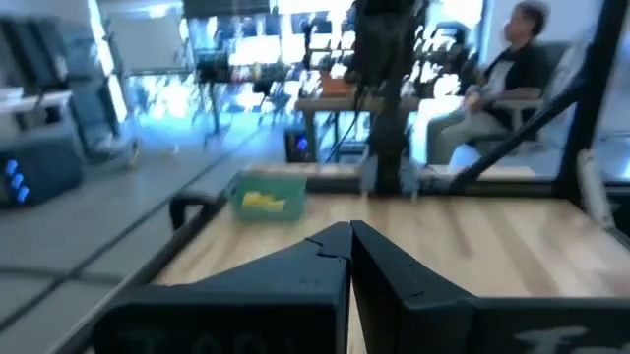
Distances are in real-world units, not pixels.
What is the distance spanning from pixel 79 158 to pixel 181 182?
140.2cm

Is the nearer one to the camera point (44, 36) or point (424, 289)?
point (424, 289)

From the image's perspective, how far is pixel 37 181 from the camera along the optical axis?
2.86 meters

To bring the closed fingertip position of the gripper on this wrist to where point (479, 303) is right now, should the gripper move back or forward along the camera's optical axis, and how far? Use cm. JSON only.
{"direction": "back", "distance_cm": 7.4}

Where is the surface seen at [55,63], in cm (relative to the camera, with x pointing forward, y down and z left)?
(355.2, -132.0, 295.7)

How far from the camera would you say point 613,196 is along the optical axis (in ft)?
2.11

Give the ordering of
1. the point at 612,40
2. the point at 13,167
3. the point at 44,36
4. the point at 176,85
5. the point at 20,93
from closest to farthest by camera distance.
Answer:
the point at 612,40
the point at 13,167
the point at 20,93
the point at 44,36
the point at 176,85

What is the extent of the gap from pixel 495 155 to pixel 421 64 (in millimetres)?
382

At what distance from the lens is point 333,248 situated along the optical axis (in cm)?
8.2

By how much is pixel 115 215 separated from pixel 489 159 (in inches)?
111.26

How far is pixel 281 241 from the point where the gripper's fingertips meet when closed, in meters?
0.47

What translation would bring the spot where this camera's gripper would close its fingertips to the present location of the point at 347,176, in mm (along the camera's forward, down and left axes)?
(683, -29, -64)

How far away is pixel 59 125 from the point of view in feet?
11.00

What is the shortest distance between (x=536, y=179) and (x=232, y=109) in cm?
432.1

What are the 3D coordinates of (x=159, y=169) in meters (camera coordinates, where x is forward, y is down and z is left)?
(3.605, -0.123, 1.797)

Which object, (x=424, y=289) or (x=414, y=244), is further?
(x=414, y=244)

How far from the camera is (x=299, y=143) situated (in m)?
2.74

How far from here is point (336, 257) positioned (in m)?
0.08

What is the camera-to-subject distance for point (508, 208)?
0.63 metres

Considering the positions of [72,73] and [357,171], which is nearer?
[357,171]

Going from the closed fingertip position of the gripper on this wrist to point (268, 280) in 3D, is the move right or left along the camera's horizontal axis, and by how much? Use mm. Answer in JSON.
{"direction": "left", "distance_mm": 19}

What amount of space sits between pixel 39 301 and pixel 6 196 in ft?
5.88

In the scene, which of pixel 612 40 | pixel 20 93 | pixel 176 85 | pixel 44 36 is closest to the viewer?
pixel 612 40

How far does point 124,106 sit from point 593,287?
4979 millimetres

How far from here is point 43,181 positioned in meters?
2.91

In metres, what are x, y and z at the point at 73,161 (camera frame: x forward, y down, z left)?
(3.185, -0.189, 2.472)

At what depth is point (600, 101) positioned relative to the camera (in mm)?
575
